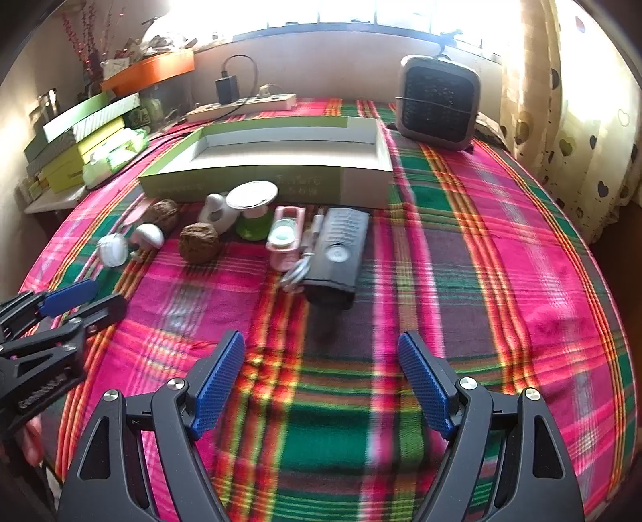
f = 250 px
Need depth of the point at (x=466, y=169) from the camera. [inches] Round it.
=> Approx. 10 in
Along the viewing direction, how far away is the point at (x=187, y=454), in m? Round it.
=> Approx. 0.04 m
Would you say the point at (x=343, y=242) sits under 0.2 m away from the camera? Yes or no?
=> Yes
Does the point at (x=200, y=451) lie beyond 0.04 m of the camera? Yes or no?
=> Yes
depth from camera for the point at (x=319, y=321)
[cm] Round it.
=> Approx. 13 cm
